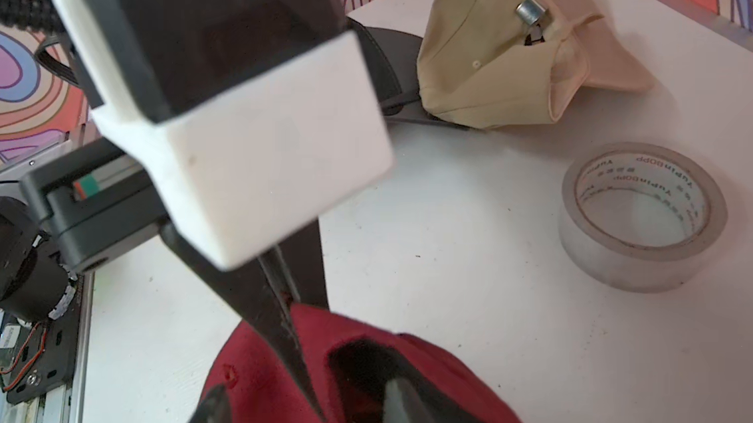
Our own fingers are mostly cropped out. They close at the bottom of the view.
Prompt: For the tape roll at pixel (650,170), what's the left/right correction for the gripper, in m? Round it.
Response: 0.27 m to the right.

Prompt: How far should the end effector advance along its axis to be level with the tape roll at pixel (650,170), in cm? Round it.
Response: Roughly 25 cm.

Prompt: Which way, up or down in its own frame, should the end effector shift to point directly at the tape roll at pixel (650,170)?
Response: Down.

